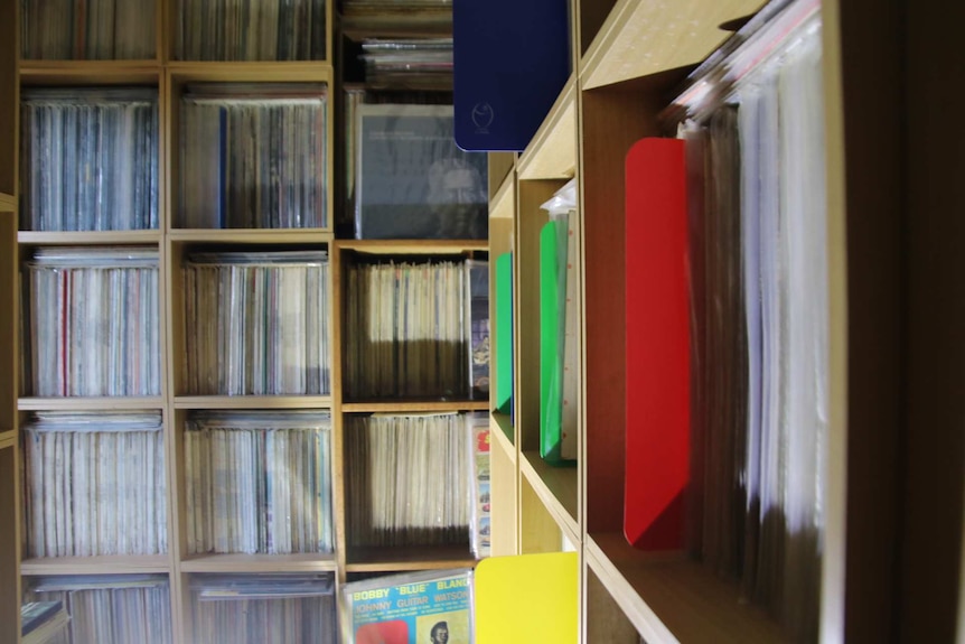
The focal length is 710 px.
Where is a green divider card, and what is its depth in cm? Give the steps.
Pixel: (551, 346)
Opposite edges: (549, 223), (551, 463)
Size in pixels = sqrt((551 - 549)^2 + (463 - 223)^2) = 240 px
Real size: about 30.9 cm
Depth = focal length * real size / size in pixels = 710 * 30.9 / 240 = 91.4 cm
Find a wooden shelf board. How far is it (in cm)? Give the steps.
Pixel: (252, 235)
Opposite edges: (168, 235), (334, 236)
Size in pixels = sqrt((334 - 168)^2 + (236 - 235)^2) = 166 px
Real size: about 35.6 cm
Depth = focal length * real size / size in pixels = 710 * 35.6 / 166 = 152.3 cm
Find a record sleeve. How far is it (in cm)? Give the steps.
Pixel: (417, 176)
Opposite edges: (359, 105), (467, 239)
Size in pixels = sqrt((467 - 359)^2 + (239 - 105)^2) = 172 px
Real size: about 38.6 cm
Depth = focal length * real size / size in pixels = 710 * 38.6 / 172 = 159.3 cm
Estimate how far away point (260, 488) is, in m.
1.60
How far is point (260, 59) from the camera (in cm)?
158.1
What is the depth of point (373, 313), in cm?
165.0
